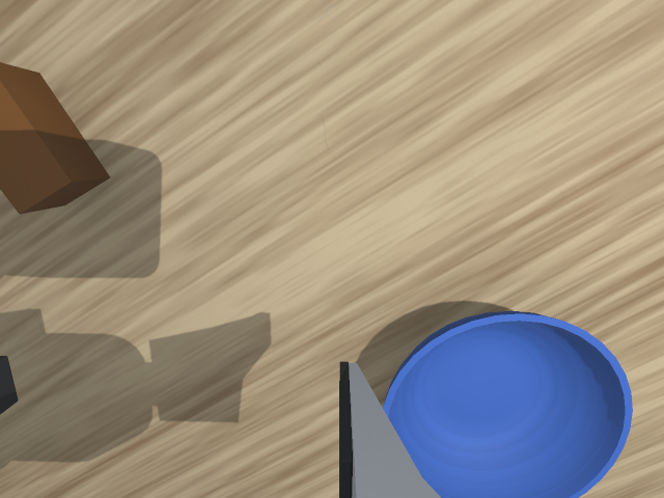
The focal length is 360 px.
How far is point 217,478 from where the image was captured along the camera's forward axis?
0.21m

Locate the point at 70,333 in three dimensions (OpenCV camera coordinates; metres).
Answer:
(-0.134, 0.043, 0.186)

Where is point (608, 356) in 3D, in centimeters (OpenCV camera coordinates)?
(11.1, 4.3, 14.6)

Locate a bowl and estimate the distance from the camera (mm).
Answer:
(510, 408), 185 mm

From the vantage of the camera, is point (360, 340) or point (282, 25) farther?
point (360, 340)

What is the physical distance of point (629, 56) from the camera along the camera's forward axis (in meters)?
0.15

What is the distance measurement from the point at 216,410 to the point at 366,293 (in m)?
0.10

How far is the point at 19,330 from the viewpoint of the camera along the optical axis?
186 millimetres

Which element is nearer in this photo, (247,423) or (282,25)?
(282,25)

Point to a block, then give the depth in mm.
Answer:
[40, 146], 138 mm

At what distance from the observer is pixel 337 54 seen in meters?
0.15

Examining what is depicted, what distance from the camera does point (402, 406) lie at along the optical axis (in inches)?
6.91

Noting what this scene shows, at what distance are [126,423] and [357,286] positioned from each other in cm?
14.9

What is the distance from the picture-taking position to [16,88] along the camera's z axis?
138 millimetres

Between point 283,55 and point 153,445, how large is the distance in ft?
0.69

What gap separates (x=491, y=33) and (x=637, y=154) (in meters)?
0.08

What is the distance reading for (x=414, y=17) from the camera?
0.14m

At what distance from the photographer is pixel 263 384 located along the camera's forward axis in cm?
19.0

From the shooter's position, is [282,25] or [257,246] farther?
[257,246]
